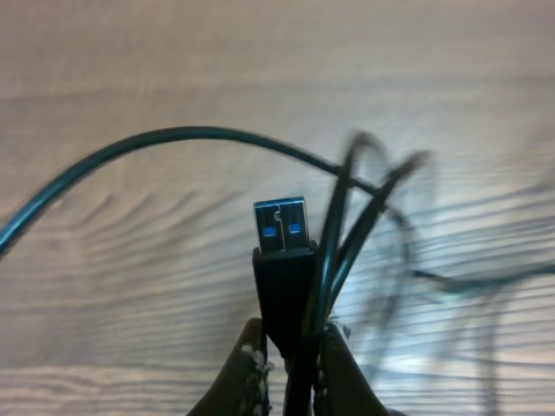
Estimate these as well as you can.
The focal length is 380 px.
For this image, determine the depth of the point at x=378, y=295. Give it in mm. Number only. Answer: 258
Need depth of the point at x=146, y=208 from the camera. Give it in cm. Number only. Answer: 28.3
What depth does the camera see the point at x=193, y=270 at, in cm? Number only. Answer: 27.1
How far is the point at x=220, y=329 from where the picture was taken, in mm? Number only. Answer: 261
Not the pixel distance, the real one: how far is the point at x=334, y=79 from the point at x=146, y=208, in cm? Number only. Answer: 17.5
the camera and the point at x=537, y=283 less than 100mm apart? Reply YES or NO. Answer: NO.
